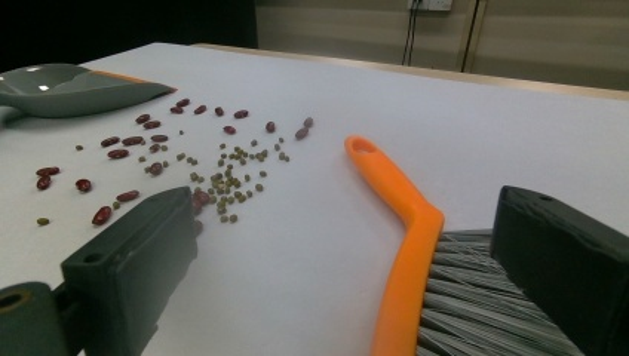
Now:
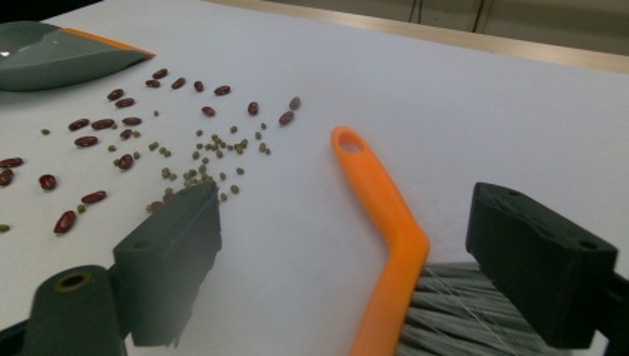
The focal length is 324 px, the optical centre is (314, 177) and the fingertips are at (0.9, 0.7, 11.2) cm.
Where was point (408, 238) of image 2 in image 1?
[424, 215]
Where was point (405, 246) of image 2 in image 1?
[421, 222]
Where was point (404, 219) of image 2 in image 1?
[419, 200]
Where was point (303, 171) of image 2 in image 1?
[321, 173]
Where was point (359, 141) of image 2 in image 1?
[372, 145]
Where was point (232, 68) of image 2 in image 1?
[248, 98]
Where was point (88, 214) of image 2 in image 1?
[123, 209]
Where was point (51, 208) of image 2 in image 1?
[88, 205]
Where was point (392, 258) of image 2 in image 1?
[409, 234]
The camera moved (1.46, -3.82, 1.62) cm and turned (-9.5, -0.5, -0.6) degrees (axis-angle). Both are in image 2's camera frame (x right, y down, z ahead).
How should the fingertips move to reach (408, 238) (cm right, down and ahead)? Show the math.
Match in image 1: (424, 215)
Lens distortion: small
With the camera's turn undone = (424, 215) rotated by (9.5, 0.5, 0.6) degrees = (426, 162)
Disparity in y = 162 - 238 = -76 px
Pixels from centre = 162 - 177 = -15 px
Depth = (focal length · move down - pixels from centre · move ahead) / disparity = (324 · (-3.82) - (-15) · 1.62) / (-76) = (-1237.68 - (-24.3)) / (-76) = -1213.38 / (-76) = 16.0 cm
Right of the camera = (x - centre x) · depth / focal length = (408 - 314) · 16.0 / 324 = 4.6 cm
Down from the camera = (y - centre y) · depth / focal length = (238 - 177) · 16.0 / 324 = 3.0 cm
From the fingertips = (right, down, depth) - fingertips = (4.6, 3.0, 16.0) - (0.9, 0.7, 11.2) = (3.7, 2.3, 4.8) cm
Between the fingers? no
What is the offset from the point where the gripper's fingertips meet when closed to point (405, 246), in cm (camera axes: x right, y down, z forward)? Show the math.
Match in image 1: (421, 222)
Lens distortion: small
With the camera's turn undone = (421, 222) rotated by (9.5, 0.5, 0.6) degrees = (423, 169)
Disparity in y = 169 - 246 = -77 px
Pixels from centre = 169 - 177 = -8 px
Depth = (focal length · move down - pixels from centre · move ahead) / disparity = (324 · (-3.82) - (-8) · 1.62) / (-77) = (-1237.68 - (-12.96)) / (-77) = -1224.72 / (-77) = 15.9 cm
Right of the camera = (x - centre x) · depth / focal length = (405 - 314) · 15.9 / 324 = 4.5 cm
Down from the camera = (y - centre y) · depth / focal length = (246 - 177) · 15.9 / 324 = 3.4 cm
From the fingertips = (right, down, depth) - fingertips = (4.5, 3.4, 15.9) - (0.9, 0.7, 11.2) = (3.6, 2.7, 4.7) cm
Between the fingers? no
